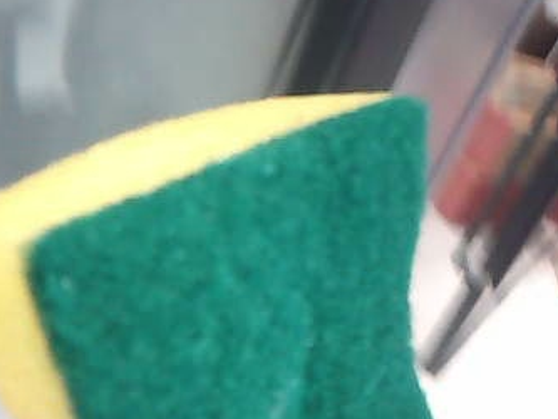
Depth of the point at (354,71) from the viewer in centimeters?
54 cm

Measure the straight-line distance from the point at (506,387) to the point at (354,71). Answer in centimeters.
174 cm

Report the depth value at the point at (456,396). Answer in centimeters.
195 cm

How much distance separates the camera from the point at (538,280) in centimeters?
269 cm

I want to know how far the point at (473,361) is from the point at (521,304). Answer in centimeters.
47 cm

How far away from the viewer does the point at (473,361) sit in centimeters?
212 cm

